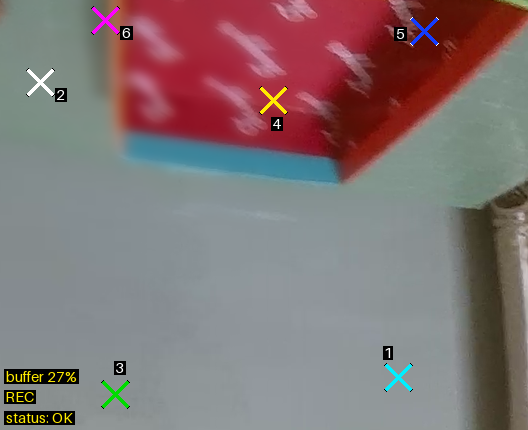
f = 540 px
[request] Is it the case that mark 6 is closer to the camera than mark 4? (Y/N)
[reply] Y
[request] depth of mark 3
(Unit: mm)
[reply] Close to 574 millimeters.
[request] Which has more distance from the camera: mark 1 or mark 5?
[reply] The more distant is mark 1.
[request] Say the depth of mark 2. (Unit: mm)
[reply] Roughly 395 millimeters.
